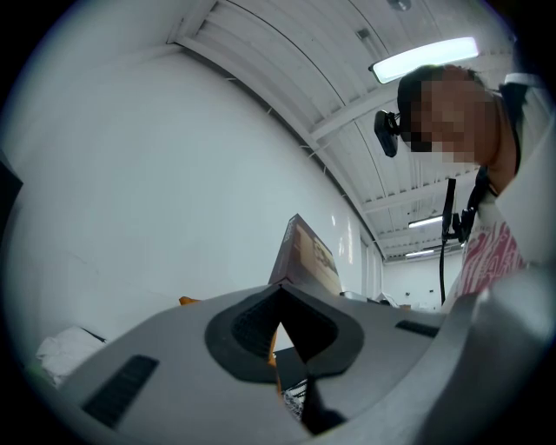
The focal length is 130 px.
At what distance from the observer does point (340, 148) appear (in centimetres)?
151.4

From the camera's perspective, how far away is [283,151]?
1192mm

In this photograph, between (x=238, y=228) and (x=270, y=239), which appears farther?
(x=270, y=239)

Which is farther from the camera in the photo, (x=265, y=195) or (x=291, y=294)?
(x=265, y=195)

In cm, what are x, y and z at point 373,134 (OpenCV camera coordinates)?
(116.1, -106.2, 121.5)

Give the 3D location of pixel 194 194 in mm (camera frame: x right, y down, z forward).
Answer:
(-409, -133, 569)

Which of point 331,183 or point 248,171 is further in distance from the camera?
point 331,183

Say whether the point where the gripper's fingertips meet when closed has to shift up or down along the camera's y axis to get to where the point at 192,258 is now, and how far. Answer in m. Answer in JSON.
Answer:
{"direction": "down", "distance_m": 0.109}

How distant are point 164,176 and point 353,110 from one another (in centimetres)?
161.9

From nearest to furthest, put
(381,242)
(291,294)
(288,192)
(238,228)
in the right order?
(291,294)
(238,228)
(288,192)
(381,242)

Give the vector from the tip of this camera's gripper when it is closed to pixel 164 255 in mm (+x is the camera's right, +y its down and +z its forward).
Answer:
(-470, 83, 319)

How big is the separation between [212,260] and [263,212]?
0.43m

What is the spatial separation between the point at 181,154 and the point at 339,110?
60.30 inches

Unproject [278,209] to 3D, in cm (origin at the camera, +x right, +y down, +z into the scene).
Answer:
(0.0, -8.5, 95.2)

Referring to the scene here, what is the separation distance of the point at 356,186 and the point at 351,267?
134.2 centimetres

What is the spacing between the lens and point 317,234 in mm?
1247

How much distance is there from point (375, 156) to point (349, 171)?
1.452ft

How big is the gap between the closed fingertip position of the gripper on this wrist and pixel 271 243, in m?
0.73

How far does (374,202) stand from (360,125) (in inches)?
60.79

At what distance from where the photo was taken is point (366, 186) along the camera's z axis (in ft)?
6.51

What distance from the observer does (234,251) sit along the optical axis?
653 millimetres

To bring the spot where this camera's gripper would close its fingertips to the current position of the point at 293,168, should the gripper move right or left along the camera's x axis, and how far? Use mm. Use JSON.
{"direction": "right", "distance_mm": 137}

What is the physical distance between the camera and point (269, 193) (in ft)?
3.05

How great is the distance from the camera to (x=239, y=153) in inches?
32.11

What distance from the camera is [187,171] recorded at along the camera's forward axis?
0.56m

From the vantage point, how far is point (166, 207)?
470 millimetres

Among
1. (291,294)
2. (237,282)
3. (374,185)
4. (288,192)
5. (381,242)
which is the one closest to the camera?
(291,294)
